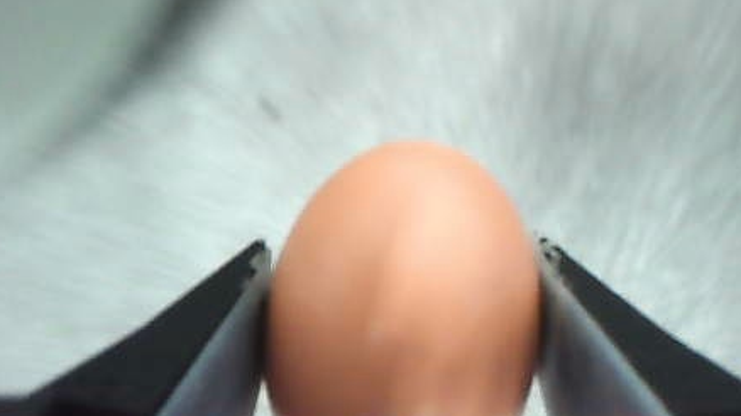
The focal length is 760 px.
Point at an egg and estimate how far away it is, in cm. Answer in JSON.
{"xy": [403, 308], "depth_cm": 10.2}
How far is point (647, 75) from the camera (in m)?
0.211
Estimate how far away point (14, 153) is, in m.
0.194
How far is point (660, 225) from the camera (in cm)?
20.9
